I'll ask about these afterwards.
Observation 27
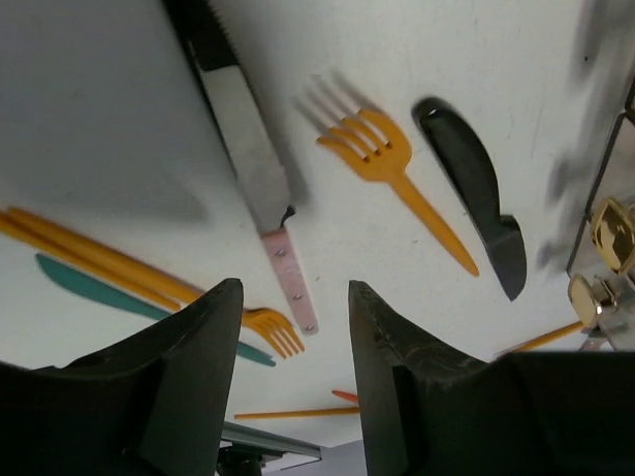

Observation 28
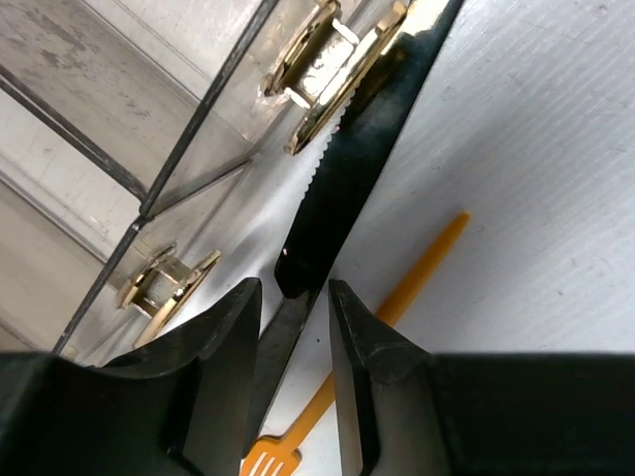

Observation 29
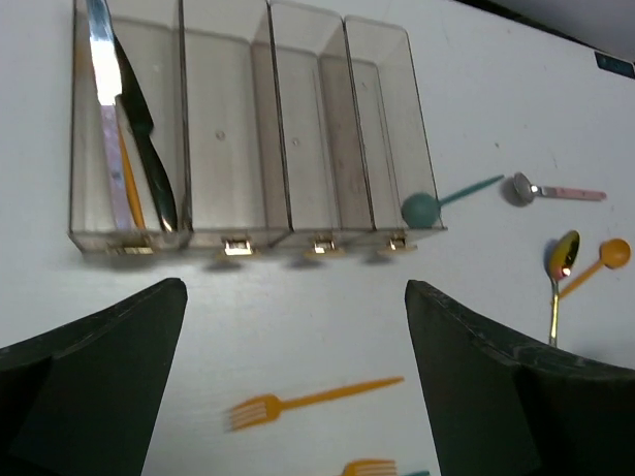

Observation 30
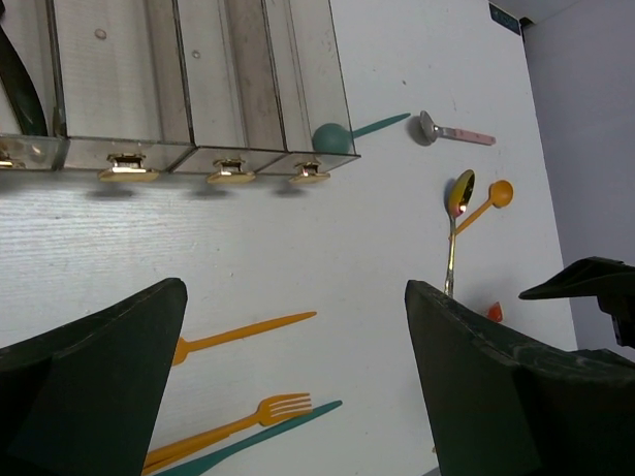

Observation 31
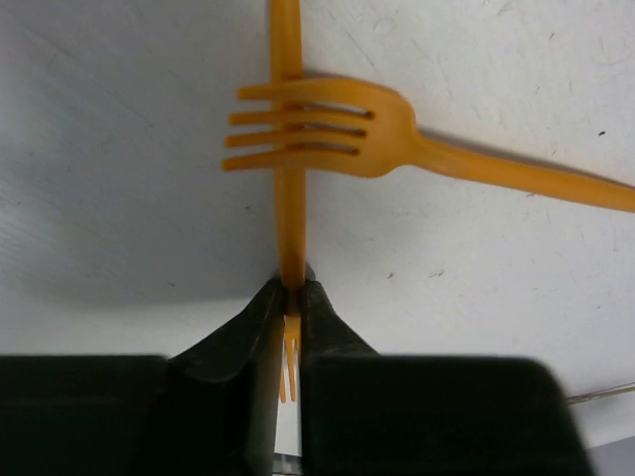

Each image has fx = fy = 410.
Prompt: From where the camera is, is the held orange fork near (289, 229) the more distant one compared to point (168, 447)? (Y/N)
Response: Y.

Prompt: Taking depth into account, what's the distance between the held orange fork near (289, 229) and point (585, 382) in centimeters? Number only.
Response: 31.2

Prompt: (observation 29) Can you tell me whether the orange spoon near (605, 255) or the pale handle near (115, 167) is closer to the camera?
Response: pale handle

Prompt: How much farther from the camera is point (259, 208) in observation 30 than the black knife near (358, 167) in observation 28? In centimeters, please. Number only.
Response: 24.7

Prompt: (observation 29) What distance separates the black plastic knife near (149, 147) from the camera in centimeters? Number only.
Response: 35.2

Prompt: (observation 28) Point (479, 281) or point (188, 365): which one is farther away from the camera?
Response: point (479, 281)

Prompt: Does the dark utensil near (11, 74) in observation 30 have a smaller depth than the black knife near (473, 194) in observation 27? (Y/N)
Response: N.

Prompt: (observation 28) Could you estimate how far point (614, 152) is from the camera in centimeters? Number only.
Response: 11.7

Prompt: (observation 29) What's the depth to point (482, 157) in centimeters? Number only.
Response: 52.9

